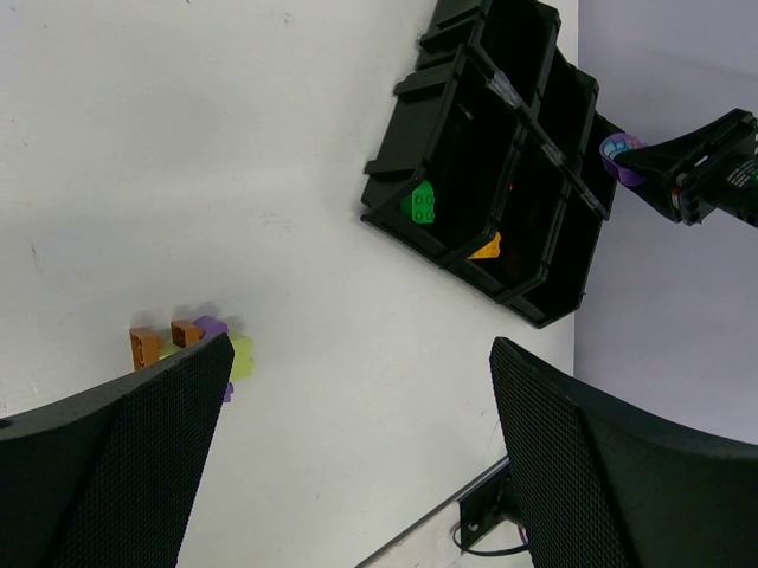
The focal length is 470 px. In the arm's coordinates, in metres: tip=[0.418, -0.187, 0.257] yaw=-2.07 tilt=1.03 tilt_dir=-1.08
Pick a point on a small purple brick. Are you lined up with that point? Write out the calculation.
Small purple brick: at (206, 324)
Spot straight below the gripper: (142, 288)
Offset right in the image ≈ 0.039 m
Offset up in the image ≈ -0.028 m
Image right, in the arm's axes = (cos(yaw), sin(yaw)) = (cos(-2.07), sin(-2.07)) = (-0.479, -0.878)
Image up, in the arm's axes = (-sin(yaw), cos(yaw)) = (0.878, -0.479)
Move = offset right × image right + offset up × image up = 0.039 × (-0.479, -0.878) + (-0.028) × (0.878, -0.479) = (-0.043, -0.021) m
Goal = tip + move = (0.418, -0.187) + (-0.043, -0.021) = (0.375, -0.208) m
Length of the move = √((-0.043)² + (-0.021)²) = 0.048 m
Lined up (within 0.02 m)? 0.048 ≥ 0.02, so no
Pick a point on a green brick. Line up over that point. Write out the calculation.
Green brick: at (417, 206)
Spot straight below the gripper: (142, 288)
Offset right in the image ≈ 0.261 m
Offset up in the image ≈ 0.074 m
Image right, in the arm's axes = (cos(yaw), sin(yaw)) = (cos(-2.07), sin(-2.07)) = (-0.479, -0.878)
Image up, in the arm's axes = (-sin(yaw), cos(yaw)) = (0.878, -0.479)
Move = offset right × image right + offset up × image up = 0.261 × (-0.479, -0.878) + 0.074 × (0.878, -0.479) = (-0.060, -0.265) m
Goal = tip + move = (0.418, -0.187) + (-0.060, -0.265) = (0.358, -0.452) m
Length of the move = √((-0.060)² + (-0.265)²) = 0.272 m
Already lined up (within 0.02 m)? 0.272 ≥ 0.02, so no
